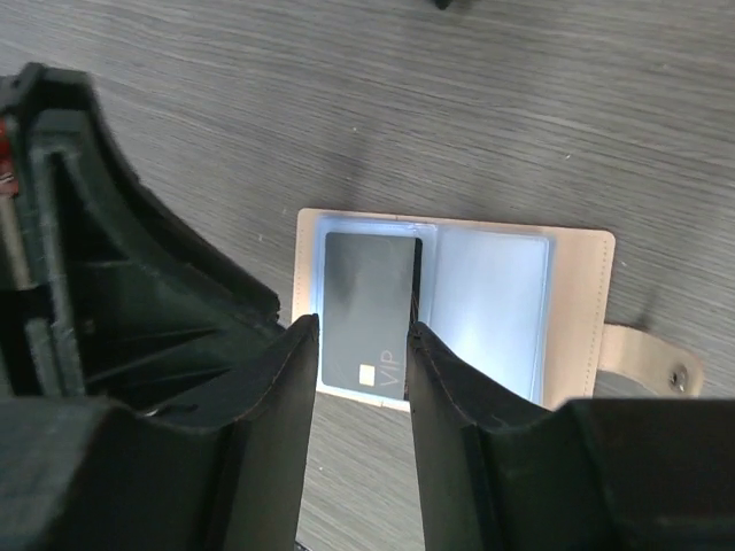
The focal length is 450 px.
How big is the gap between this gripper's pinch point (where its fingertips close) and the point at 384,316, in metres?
0.083

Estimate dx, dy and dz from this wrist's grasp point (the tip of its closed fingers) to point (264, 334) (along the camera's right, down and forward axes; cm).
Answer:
(-3.9, 0.6, 3.1)

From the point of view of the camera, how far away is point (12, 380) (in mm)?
123

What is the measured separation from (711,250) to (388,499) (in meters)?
0.202

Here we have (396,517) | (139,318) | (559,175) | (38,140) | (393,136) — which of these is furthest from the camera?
(396,517)

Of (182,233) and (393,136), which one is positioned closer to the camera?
(182,233)

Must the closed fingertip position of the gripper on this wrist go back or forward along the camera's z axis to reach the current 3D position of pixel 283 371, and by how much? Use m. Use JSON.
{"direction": "back", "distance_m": 0.053}

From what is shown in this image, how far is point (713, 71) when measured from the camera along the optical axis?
0.573 ft

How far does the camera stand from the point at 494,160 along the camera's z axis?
0.692ft

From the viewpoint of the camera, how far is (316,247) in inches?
9.76

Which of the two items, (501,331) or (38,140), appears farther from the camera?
(501,331)

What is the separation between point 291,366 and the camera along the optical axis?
3.97 inches

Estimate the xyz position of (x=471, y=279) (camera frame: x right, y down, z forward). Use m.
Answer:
(0.048, 0.002, 0.211)

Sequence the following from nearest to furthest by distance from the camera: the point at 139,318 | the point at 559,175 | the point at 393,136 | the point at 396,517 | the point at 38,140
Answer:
the point at 38,140 < the point at 139,318 < the point at 559,175 < the point at 393,136 < the point at 396,517

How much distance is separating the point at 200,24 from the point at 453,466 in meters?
0.295

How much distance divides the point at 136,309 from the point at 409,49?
0.173 m

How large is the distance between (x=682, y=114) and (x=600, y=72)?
0.037m

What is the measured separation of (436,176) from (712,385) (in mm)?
150

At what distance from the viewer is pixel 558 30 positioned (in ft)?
0.637

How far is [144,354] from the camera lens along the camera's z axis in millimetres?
151

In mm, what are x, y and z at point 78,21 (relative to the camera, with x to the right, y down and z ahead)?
(-201, -176, 309)

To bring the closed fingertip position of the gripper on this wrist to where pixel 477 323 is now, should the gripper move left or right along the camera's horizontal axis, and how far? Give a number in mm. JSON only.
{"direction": "right", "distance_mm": 54}

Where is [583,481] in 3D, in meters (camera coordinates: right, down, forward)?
(0.016, 0.016, 0.034)

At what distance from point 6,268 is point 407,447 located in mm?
199

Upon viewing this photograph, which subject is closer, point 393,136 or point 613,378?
point 613,378

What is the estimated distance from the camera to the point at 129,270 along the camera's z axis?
0.137 meters

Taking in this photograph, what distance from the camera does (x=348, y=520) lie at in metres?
0.266
